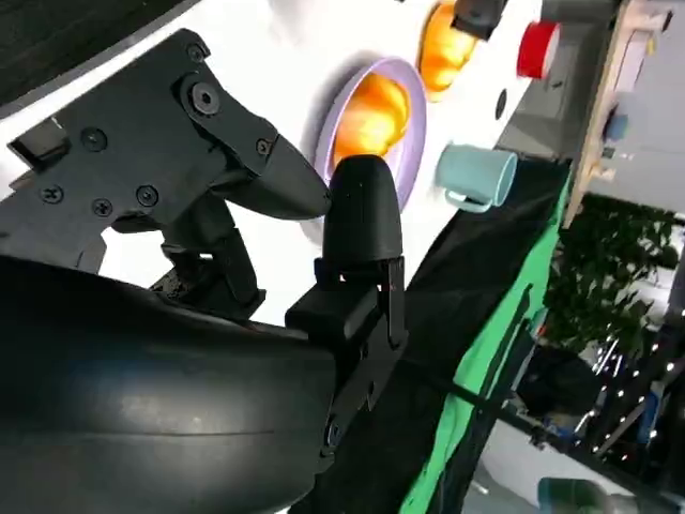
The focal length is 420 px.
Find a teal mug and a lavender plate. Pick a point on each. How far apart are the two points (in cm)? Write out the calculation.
Teal mug: pixel (477, 177), depth ≈ 59.4 cm
Lavender plate: pixel (420, 127), depth ≈ 47.5 cm
Difference across the image ≈ 10.9 cm
Depth difference = 59.4 - 47.5 = 11.9 cm
Distance = √(difference across the image² + depth difference²) = √(10.9² + 11.9²) = 16.1 cm
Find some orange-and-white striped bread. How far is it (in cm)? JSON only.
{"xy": [375, 112], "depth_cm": 36.1}
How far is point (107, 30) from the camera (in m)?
0.783
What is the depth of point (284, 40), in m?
0.289
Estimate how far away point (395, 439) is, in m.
0.854
